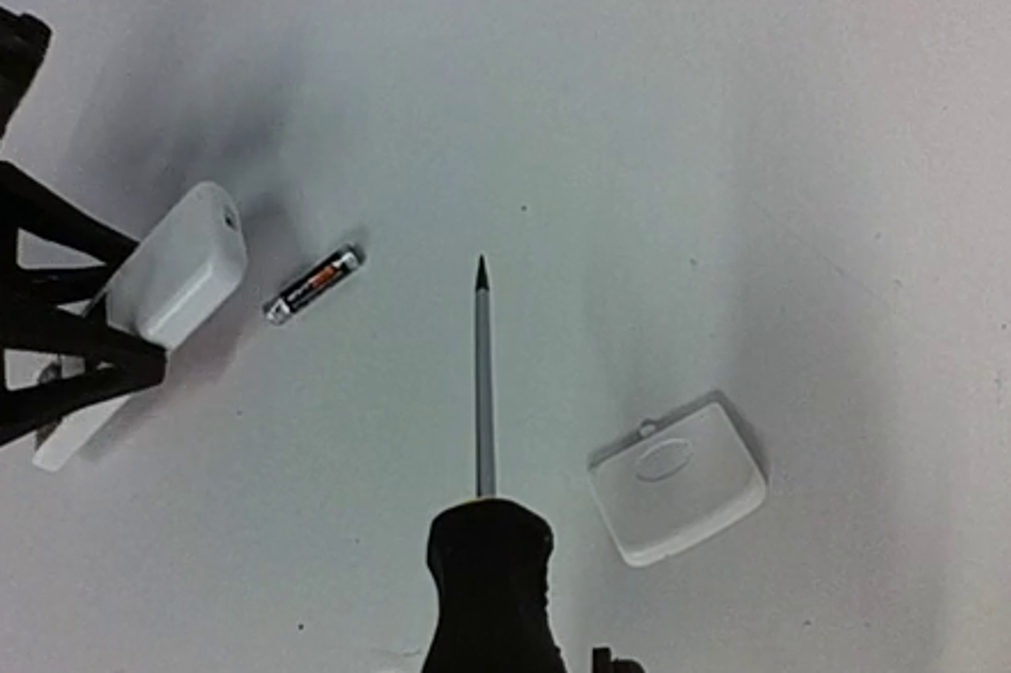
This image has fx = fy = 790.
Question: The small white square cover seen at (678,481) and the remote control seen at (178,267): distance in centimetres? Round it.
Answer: 19

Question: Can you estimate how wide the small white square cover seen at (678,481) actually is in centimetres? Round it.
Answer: 5

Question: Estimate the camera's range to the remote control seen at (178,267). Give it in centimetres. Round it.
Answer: 27

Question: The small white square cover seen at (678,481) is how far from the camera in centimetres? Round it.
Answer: 23

